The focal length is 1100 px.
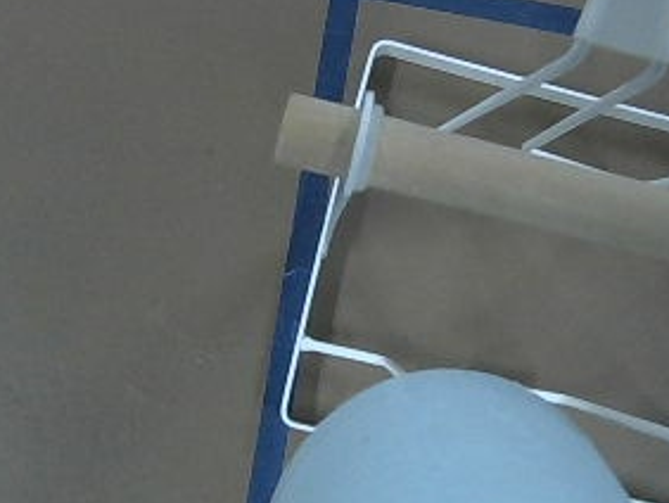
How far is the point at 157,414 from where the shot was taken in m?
0.367

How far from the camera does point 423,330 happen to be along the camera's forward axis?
1.216ft

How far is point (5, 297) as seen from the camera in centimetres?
37.0

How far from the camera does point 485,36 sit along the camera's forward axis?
0.380 meters

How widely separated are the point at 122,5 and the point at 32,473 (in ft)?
0.519

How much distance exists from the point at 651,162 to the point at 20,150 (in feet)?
0.702

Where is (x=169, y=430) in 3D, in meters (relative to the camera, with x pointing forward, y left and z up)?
(0.367, 0.054, -0.059)

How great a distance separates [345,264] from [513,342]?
63 millimetres

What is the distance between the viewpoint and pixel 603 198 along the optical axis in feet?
0.654

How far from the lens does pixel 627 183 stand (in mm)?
202

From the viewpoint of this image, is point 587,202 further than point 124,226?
No

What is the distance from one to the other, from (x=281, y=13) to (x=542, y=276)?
12.7 centimetres

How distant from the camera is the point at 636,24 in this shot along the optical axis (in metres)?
0.221

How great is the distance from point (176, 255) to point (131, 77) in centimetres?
6.2

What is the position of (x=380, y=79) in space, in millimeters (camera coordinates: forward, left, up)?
(377, -16, 59)

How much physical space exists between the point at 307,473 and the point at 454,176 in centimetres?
6.3

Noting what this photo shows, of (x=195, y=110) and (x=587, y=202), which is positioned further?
(x=195, y=110)

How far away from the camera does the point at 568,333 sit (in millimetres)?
372

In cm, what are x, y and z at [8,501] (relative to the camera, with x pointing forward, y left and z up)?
(36.4, 10.6, -8.1)

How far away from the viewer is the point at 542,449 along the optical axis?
0.152m
